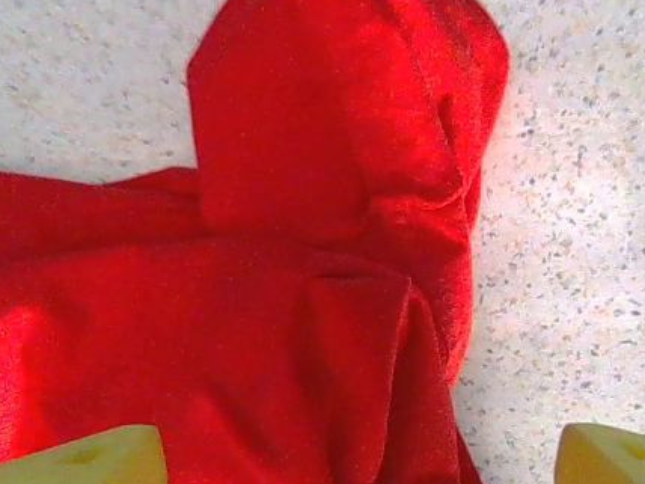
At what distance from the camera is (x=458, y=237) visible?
195 millimetres

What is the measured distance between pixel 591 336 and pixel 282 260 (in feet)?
0.42

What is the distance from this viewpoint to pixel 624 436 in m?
0.08

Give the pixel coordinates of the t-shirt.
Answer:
(318, 320)

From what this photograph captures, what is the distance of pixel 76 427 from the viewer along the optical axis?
0.684 feet

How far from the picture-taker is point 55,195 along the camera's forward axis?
24.6 cm

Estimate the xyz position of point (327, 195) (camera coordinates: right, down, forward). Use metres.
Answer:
(0.002, -0.015, 0.189)

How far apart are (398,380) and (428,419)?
0.02m

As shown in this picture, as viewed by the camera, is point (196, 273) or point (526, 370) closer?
point (196, 273)

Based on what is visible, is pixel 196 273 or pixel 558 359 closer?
pixel 196 273

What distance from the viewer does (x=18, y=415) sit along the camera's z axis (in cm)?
22.0

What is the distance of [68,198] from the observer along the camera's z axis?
9.60 inches

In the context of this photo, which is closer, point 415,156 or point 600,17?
point 415,156

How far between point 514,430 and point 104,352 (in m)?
0.16

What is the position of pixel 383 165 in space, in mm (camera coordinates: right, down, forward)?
(20, -25, 191)

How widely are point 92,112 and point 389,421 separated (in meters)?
0.19

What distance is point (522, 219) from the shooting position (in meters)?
0.23

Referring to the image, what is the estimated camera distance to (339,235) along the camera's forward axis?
18.7cm
